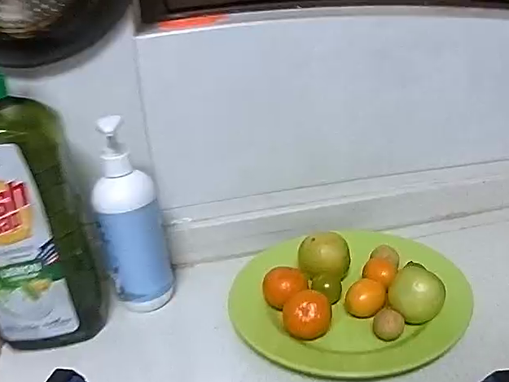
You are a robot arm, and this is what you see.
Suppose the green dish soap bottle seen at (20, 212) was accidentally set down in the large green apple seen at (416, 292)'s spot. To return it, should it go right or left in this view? left
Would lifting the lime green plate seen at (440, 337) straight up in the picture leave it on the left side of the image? no
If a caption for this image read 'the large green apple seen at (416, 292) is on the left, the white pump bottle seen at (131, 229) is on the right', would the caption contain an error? yes
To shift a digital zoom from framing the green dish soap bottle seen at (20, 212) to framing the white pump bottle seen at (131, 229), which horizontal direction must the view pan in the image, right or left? right
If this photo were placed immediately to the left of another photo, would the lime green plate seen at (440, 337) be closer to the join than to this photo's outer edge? yes
